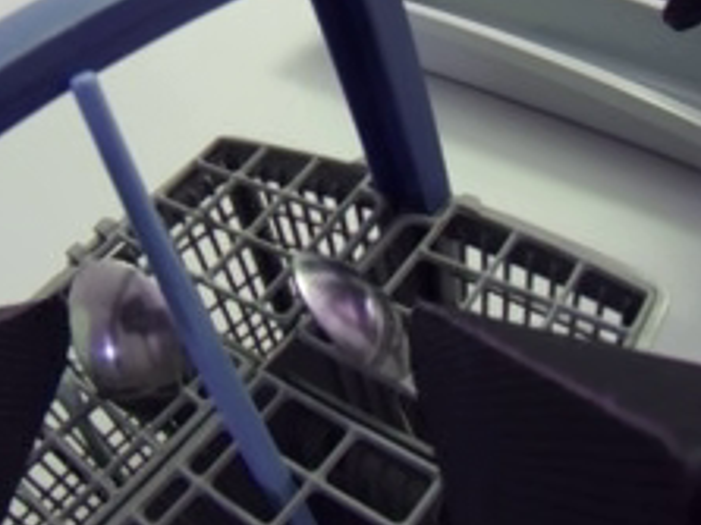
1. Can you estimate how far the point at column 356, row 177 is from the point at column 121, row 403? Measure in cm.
9 centimetres.
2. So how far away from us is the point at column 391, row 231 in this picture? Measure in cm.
18 centimetres.
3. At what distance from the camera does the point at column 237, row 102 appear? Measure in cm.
45 centimetres.
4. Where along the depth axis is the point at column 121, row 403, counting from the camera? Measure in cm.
16 centimetres.
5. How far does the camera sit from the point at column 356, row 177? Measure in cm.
20 centimetres.
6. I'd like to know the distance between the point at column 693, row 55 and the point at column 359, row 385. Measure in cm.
31 centimetres.
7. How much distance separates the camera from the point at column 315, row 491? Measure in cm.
14 centimetres.
